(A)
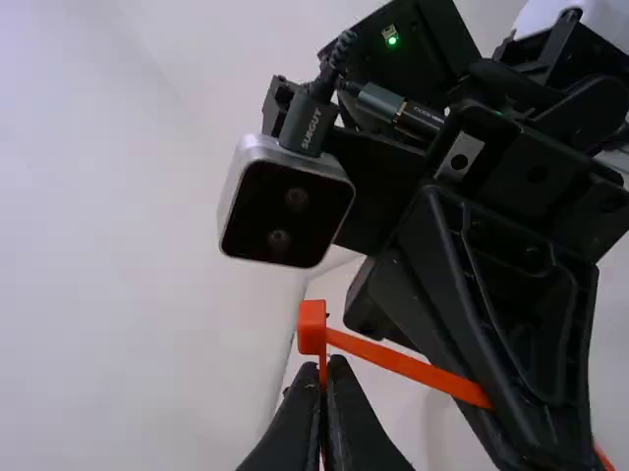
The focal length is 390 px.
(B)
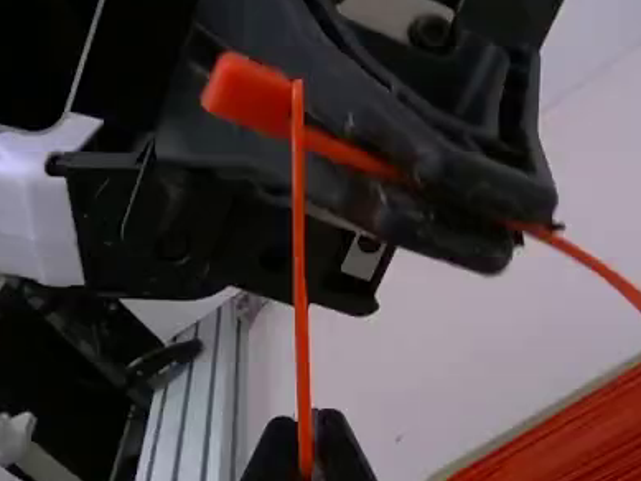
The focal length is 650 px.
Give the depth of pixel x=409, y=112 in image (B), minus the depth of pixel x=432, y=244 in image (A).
-48mm
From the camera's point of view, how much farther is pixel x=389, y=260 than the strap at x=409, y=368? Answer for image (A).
49mm
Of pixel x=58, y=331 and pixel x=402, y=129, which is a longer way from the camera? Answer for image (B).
pixel x=58, y=331
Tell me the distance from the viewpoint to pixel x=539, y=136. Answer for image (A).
130mm
